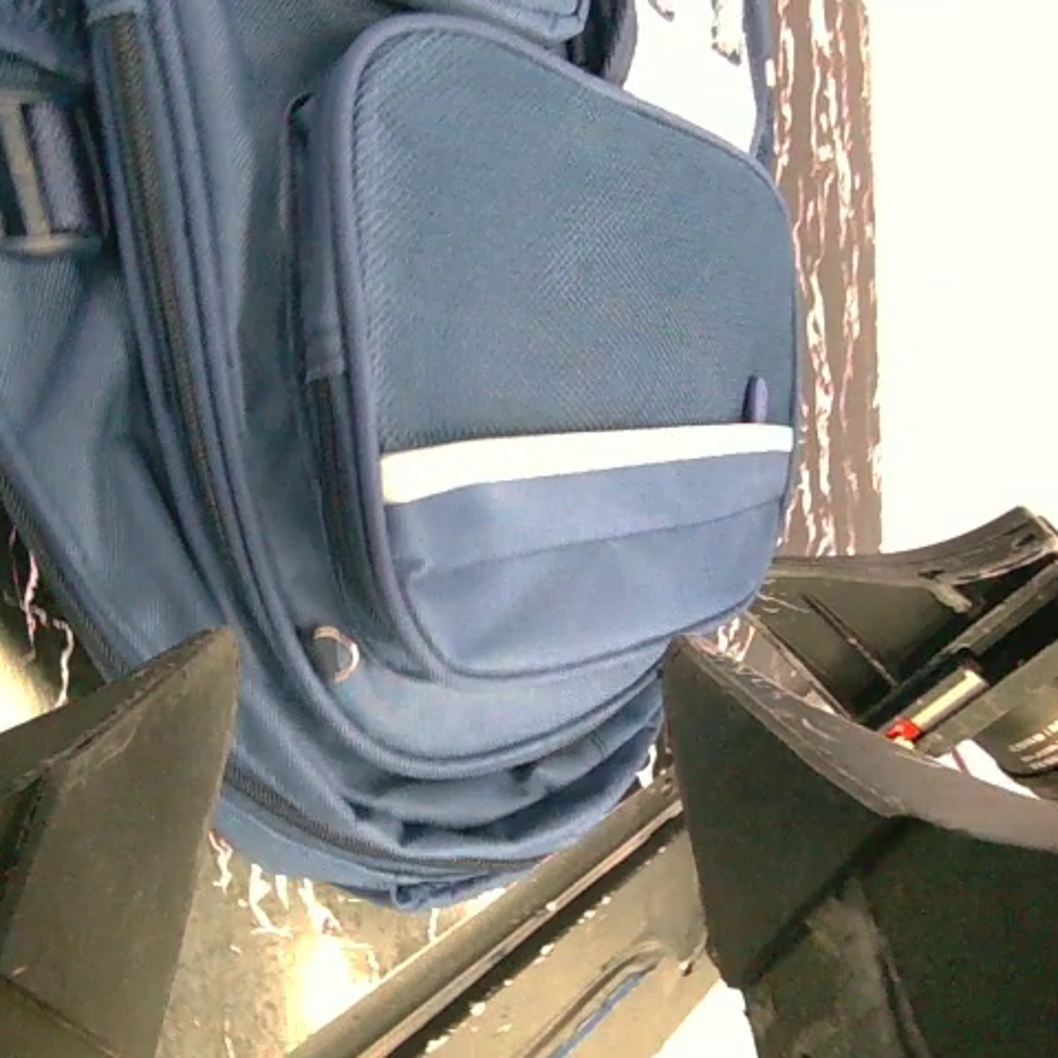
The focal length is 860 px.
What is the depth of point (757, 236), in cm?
29.5
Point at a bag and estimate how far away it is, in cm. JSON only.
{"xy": [349, 336], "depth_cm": 17.6}
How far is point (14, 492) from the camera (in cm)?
18.2
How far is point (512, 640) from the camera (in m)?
0.219
